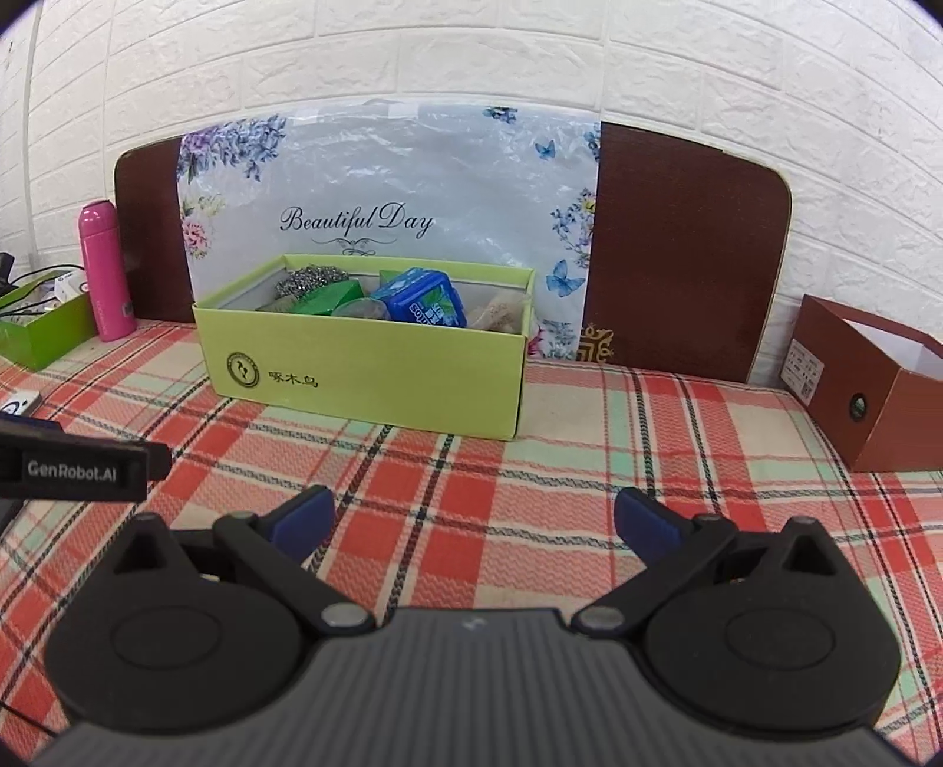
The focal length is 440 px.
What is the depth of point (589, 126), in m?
0.341
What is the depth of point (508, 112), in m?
0.348
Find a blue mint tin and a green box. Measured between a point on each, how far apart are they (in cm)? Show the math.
Blue mint tin: at (424, 297), depth ≈ 33.2 cm
Green box: at (401, 374), depth ≈ 30.9 cm
Offset in the image plane ≈ 6.1 cm
Depth offset = 33.2 − 30.9 = 2.3 cm
Straight-line distance = √(offset in the image plane² + depth offset²) = √(6.1² + 2.3²) = 6.5 cm
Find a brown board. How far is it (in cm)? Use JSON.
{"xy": [692, 222], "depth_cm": 36.7}
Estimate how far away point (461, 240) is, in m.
0.413
